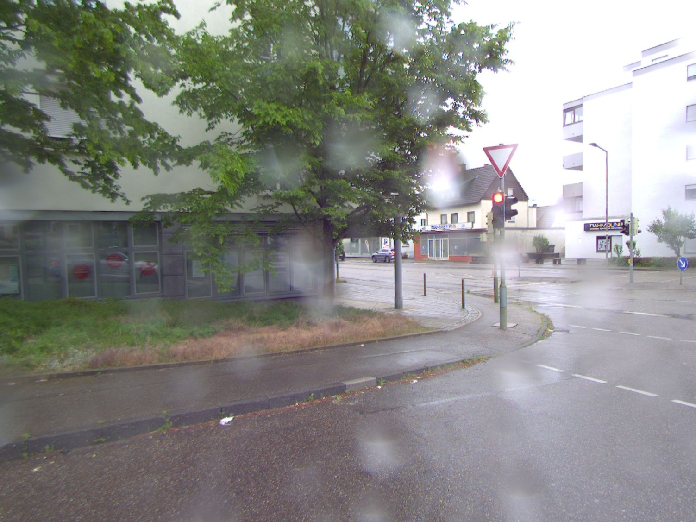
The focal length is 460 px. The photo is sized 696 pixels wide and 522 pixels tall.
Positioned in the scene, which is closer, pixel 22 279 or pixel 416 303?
pixel 22 279

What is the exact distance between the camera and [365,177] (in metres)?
10.0

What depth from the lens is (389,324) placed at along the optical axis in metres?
9.40

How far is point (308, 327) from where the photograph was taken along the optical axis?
7935 millimetres

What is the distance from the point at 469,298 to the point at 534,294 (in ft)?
12.3

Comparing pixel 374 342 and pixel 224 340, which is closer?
pixel 224 340

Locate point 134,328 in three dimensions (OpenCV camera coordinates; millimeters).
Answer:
(-3099, 943, 6854)

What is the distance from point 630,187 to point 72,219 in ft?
125

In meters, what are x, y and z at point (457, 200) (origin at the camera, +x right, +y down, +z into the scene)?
(12.64, -6.68, 51.86)

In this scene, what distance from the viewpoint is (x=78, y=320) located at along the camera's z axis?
742cm

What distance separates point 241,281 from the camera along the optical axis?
41.1 feet

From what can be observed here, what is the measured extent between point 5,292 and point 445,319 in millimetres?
9839

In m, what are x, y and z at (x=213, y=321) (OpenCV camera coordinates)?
(-2.33, 1.01, 8.11)

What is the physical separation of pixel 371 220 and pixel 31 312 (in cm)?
648

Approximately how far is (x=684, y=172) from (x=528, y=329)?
3055 cm

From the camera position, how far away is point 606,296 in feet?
54.4

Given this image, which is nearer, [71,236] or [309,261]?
[71,236]

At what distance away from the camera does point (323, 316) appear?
8703 millimetres

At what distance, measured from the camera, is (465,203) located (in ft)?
169

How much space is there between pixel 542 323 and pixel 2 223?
12.2 metres

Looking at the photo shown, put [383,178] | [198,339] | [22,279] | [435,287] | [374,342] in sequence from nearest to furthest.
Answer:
1. [198,339]
2. [374,342]
3. [383,178]
4. [22,279]
5. [435,287]

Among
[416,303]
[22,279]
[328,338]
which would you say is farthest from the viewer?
[416,303]

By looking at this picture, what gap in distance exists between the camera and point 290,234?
1314cm
